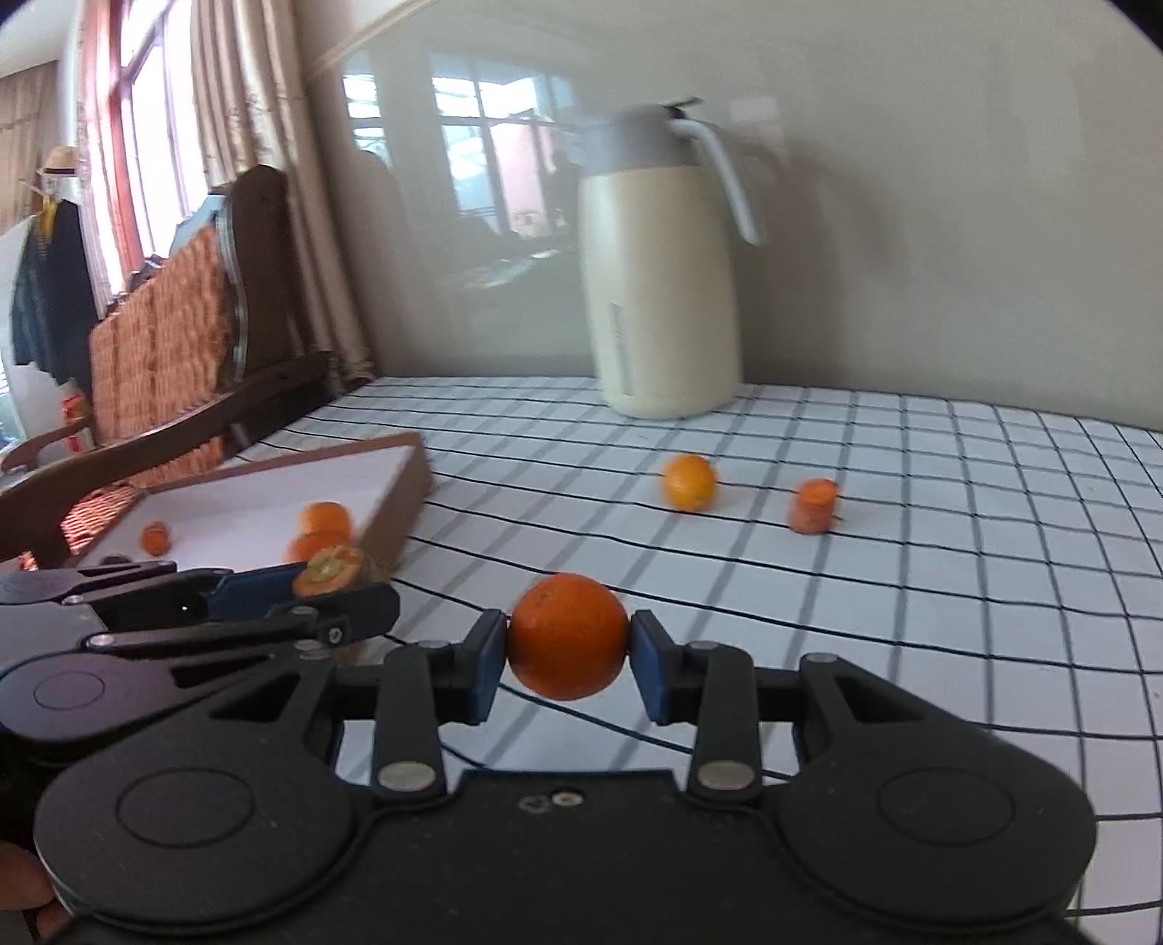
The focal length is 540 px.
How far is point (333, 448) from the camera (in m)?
0.42
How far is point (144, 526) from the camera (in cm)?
42.3
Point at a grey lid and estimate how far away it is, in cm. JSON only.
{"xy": [632, 139], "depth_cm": 36.0}
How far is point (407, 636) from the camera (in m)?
0.27
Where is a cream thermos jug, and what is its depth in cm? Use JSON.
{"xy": [656, 260], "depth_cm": 40.0}
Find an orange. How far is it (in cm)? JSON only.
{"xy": [567, 628], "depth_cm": 12.8}
